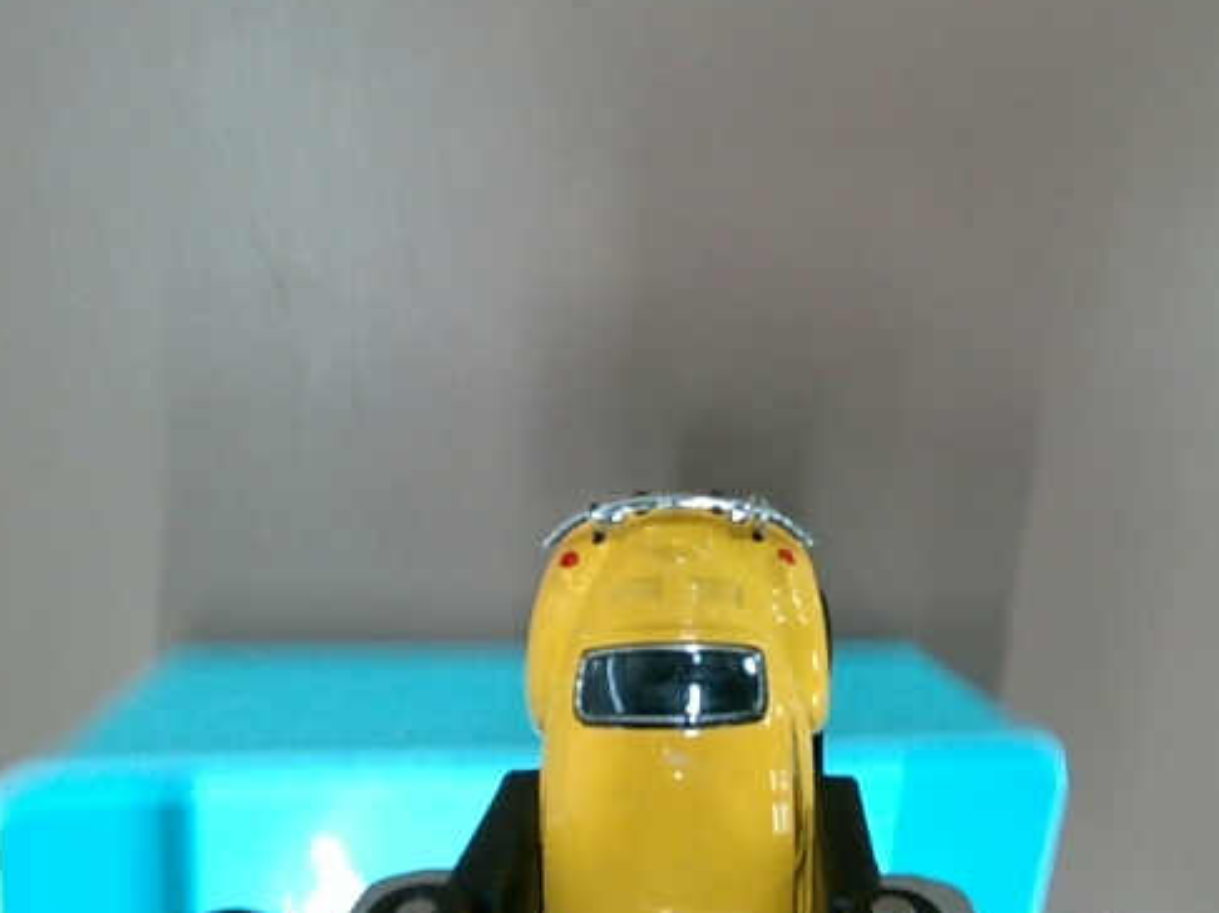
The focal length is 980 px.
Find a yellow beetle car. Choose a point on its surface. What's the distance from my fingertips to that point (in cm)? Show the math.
Where the fingertips would meet: at (679, 827), depth ≈ 16.4 cm
Yellow beetle car: at (678, 668), depth ≈ 13.9 cm
Forward = object depth - fingertip depth = 13.9 - 16.4 = -2.5 cm
Right of the fingertips ≈ 0.1 cm
Down from the fingertips ≈ -3.2 cm
Total distance = sqrt(forward^2 + right^2 + down^2) = sqrt((-2.5)^2 + 0.1^2 + (-3.2)^2) = 4.1 cm
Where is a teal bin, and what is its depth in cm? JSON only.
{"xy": [377, 756], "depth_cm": 26.6}
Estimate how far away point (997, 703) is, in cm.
43.8
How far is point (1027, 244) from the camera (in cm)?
39.4
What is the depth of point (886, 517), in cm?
40.5
